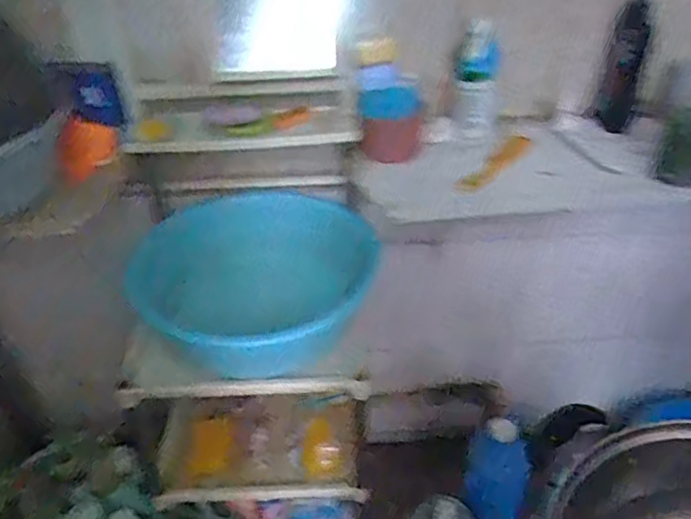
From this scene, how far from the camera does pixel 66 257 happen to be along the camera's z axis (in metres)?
1.114

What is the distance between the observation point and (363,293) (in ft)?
4.194

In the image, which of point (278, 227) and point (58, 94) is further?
point (278, 227)

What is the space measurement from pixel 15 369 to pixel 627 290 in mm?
1158

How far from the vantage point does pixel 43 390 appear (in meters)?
1.177

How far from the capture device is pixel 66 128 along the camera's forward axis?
977 millimetres

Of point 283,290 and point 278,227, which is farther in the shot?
point 283,290

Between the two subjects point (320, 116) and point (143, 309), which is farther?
point (143, 309)

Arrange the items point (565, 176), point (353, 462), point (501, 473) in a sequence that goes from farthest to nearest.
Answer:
point (501, 473), point (353, 462), point (565, 176)

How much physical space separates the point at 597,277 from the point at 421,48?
0.525 meters

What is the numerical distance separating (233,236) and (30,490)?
2.055ft

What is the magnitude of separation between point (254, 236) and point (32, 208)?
38.1cm

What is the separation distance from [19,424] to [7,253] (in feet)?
1.090

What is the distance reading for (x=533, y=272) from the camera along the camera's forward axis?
47.06 inches

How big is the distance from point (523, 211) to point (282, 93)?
1.391ft

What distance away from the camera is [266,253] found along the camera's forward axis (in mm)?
1150

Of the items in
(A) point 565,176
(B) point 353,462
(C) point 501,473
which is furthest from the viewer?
(C) point 501,473

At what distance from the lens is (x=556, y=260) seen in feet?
3.706

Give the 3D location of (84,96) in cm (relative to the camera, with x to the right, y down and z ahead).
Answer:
(-40.0, -24.9, 93.9)

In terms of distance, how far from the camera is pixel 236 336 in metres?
1.260

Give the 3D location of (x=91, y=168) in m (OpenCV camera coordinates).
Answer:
(-0.422, -0.151, 1.020)

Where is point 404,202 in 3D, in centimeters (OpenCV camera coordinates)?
(10.1, -9.7, 105.5)

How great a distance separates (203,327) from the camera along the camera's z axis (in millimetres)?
1243
